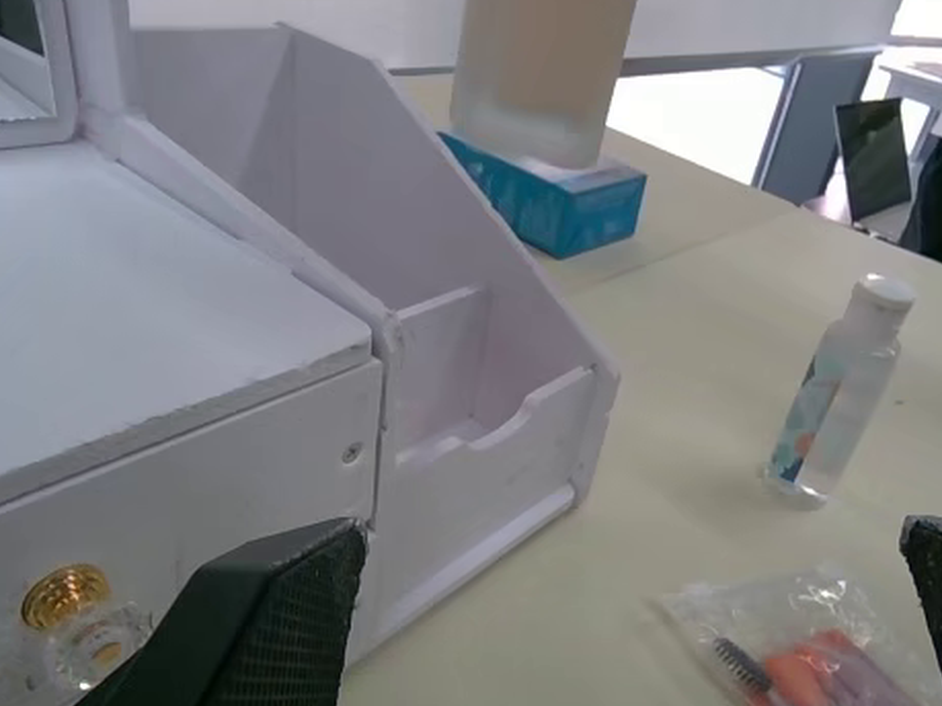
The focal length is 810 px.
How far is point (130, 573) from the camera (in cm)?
14.7
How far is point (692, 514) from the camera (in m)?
0.345
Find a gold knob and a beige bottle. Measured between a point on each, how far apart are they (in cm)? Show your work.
Gold knob: pixel (68, 590), depth ≈ 13.8 cm
Beige bottle: pixel (544, 40), depth ≈ 47.2 cm
Difference in the image plane ≈ 28.1 cm
Depth difference = 47.2 - 13.8 = 33.4 cm
Straight-line distance = √(difference in the image plane² + depth difference²) = √(28.1² + 33.4²) = 43.6 cm
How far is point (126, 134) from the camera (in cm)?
20.8
